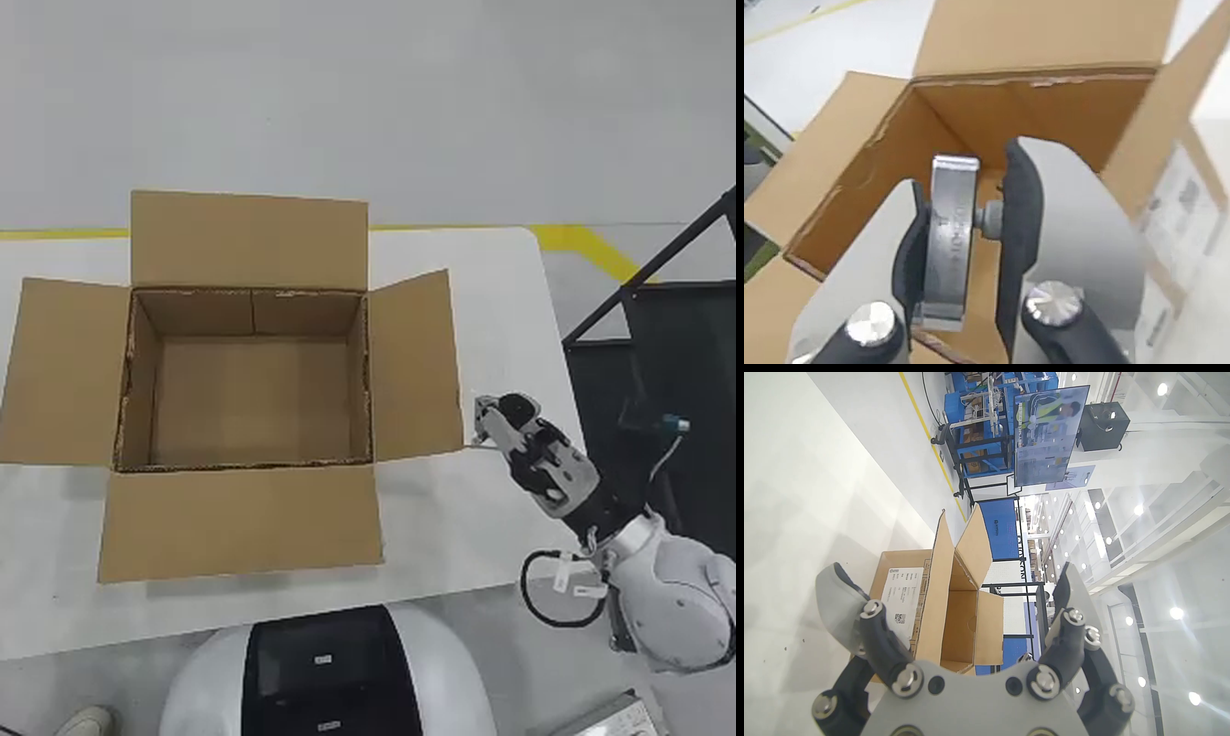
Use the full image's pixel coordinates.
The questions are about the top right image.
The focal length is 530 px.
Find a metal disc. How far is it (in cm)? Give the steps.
Pixel: (947, 270)
Edges: (938, 330), (958, 156)
Span in pixels = sqrt((958 - 938)^2 + (330 - 156)^2) = 175 px
Physical span ≈ 4.1 cm
Distance = focal length * physical span / span in pixels = 530 * 4.1 / 175 = 12.4 cm
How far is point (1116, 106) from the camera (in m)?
0.41
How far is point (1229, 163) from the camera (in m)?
0.47
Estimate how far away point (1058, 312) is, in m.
0.08
